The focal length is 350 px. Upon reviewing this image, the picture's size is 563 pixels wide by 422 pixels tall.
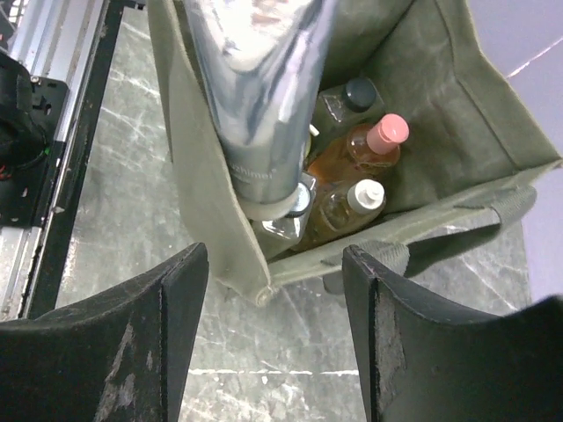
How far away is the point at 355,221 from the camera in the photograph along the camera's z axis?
356 millimetres

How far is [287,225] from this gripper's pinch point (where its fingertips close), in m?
0.17

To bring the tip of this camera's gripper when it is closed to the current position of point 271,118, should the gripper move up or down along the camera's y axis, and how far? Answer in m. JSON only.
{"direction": "up", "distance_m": 0.058}

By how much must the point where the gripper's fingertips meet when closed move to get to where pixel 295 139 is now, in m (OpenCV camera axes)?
(0.007, -0.052, 0.025)

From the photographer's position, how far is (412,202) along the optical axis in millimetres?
403

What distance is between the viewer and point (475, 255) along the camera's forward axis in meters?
0.57

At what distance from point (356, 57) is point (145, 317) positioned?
38.3 cm

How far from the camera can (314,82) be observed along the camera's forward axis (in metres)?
0.15

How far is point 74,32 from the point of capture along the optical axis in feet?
1.59

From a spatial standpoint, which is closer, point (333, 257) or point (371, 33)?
point (333, 257)

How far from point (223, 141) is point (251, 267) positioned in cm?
7.1

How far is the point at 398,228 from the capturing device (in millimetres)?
250

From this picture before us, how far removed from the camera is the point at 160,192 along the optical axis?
1.517ft

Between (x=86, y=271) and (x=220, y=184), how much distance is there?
31.4 cm

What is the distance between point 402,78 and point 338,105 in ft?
0.23

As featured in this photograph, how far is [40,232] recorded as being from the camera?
414 mm

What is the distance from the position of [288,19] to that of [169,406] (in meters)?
0.13

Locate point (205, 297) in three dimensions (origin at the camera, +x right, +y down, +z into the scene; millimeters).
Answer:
(-106, 114, 444)

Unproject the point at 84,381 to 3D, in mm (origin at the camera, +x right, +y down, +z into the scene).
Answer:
(-35, 30, 59)

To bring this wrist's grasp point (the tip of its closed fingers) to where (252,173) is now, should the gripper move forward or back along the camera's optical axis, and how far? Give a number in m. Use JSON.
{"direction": "forward", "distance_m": 0.044}

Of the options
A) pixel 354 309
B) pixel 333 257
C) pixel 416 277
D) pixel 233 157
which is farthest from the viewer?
pixel 416 277

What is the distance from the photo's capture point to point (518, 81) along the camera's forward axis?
0.66 meters

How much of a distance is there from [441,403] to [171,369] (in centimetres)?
7.2

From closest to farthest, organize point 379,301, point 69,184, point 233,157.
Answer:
point 379,301 < point 233,157 < point 69,184

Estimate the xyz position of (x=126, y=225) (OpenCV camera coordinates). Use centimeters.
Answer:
(-20.7, 2.2, 44.1)

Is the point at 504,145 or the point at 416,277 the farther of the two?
the point at 416,277

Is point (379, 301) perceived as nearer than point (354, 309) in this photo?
Yes
